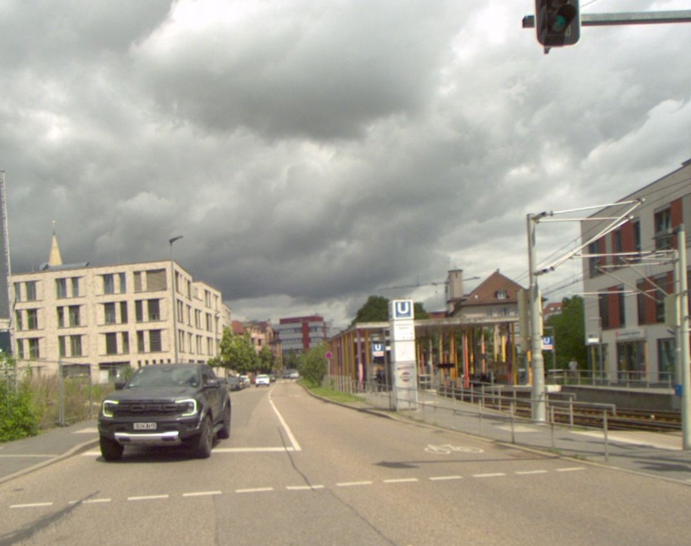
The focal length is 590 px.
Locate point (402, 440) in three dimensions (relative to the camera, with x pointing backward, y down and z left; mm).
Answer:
(-13865, 4050, -1298)

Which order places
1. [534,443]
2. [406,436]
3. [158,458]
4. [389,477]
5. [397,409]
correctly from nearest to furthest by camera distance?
[389,477]
[158,458]
[534,443]
[406,436]
[397,409]

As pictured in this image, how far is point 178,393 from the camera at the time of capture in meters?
10.7

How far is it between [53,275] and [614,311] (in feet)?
185

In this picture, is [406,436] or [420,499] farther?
[406,436]

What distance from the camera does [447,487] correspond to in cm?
822

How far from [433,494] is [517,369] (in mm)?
41892

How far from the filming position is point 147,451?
9.77 metres

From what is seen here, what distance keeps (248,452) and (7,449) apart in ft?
18.2

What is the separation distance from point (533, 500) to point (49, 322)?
67.8 metres

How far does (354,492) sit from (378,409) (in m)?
15.8

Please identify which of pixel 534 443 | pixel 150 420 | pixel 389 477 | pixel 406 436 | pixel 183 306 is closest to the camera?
pixel 389 477

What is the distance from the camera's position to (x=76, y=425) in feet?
56.9

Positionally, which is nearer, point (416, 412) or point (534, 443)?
point (534, 443)

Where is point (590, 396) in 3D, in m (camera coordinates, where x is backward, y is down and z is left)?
(-32.13, 6.68, -12.72)

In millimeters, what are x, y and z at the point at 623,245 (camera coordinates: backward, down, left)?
(-43676, -1447, -18522)

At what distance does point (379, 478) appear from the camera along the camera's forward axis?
353 inches

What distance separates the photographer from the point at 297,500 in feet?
24.2

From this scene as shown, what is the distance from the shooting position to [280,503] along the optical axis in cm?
716

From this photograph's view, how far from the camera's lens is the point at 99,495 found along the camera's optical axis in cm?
760

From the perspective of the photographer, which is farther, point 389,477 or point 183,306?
point 183,306

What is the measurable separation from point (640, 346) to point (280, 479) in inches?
1476

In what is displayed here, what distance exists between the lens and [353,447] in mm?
12690
